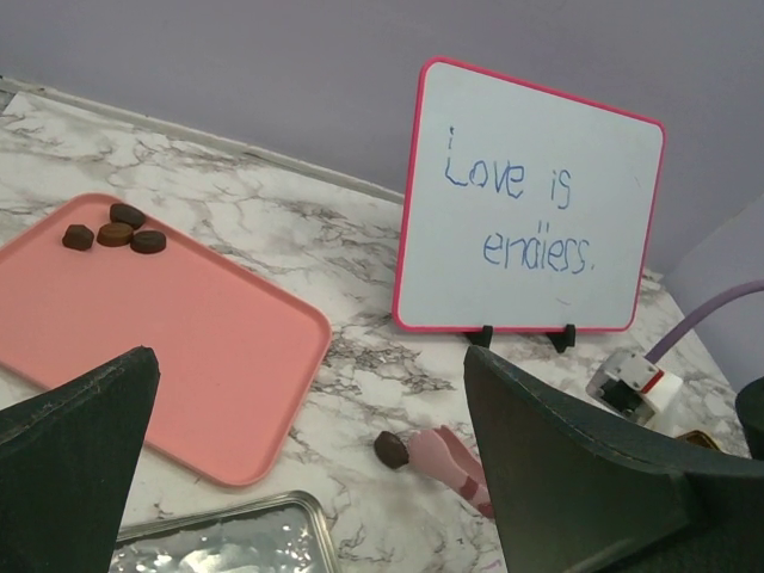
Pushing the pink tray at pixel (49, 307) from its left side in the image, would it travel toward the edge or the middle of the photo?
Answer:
The middle
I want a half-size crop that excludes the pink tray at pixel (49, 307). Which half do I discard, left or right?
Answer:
Left
